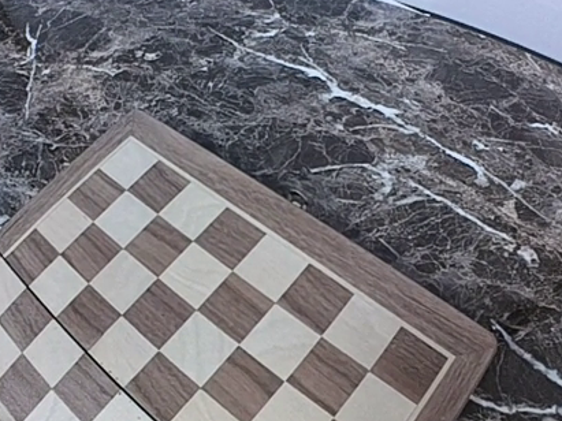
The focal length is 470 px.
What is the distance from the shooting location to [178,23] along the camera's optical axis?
424 mm

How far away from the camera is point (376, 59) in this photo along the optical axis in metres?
0.38

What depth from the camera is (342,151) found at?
1.085ft

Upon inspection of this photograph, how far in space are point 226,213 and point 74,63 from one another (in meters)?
0.25

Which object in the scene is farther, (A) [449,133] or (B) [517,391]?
(A) [449,133]

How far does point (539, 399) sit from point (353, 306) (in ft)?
0.42

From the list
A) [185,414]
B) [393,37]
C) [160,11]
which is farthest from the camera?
[160,11]

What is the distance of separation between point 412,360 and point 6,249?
256 millimetres

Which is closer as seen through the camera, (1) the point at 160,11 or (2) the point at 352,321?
(2) the point at 352,321

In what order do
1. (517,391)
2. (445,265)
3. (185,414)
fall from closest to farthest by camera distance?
(185,414) → (517,391) → (445,265)

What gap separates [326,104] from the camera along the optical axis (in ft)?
1.17

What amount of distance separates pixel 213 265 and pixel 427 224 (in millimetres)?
140

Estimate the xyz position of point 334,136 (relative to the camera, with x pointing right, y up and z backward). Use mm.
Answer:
(39, 54, -338)

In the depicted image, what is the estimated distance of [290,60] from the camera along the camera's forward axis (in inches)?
15.14

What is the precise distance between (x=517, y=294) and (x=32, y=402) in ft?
0.97

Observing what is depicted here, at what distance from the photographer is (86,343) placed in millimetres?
235

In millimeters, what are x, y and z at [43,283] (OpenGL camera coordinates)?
(-143, -44, -256)

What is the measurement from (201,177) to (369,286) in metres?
0.12

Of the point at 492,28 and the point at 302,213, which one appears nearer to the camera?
the point at 302,213

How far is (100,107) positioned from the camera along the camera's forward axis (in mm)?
368

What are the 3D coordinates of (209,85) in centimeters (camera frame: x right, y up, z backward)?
(-5.8, 10.3, -37.4)

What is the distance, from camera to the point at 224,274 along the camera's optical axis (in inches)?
10.11

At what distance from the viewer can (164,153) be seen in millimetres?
305
